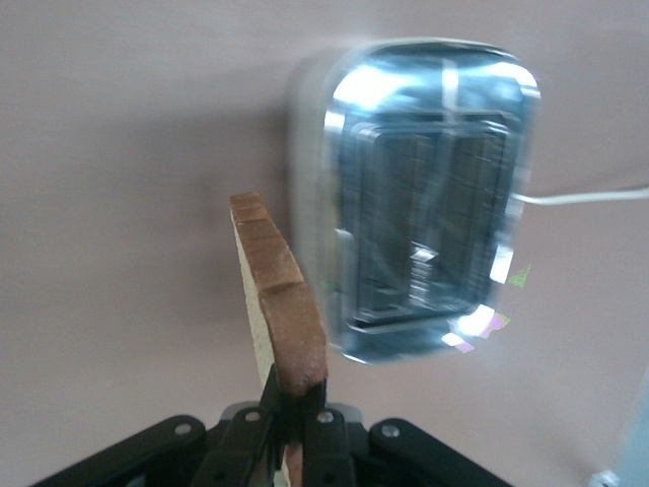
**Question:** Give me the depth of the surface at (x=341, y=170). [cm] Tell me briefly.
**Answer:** Close to 26.2 centimetres.

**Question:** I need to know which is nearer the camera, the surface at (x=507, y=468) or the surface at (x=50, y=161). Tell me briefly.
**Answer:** The surface at (x=50, y=161) is closer.

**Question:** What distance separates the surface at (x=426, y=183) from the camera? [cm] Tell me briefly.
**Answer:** It's about 28.1 centimetres away.

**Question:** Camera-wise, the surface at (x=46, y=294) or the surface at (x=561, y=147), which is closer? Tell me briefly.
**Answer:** The surface at (x=46, y=294) is nearer.

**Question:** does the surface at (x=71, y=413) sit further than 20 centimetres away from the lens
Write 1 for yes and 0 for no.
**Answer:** 1

